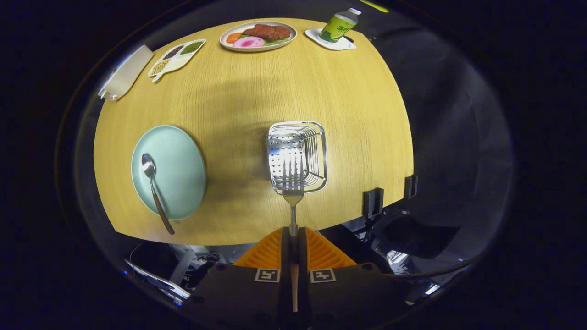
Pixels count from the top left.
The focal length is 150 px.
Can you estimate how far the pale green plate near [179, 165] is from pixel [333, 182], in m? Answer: 0.331 m
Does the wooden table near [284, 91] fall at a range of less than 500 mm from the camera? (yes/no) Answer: yes
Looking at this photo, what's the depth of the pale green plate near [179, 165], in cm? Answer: 23.1 cm
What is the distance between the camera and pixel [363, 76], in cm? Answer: 30.9 cm
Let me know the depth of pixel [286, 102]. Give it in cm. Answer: 27.3 cm
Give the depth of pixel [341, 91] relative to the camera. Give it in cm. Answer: 29.8 cm
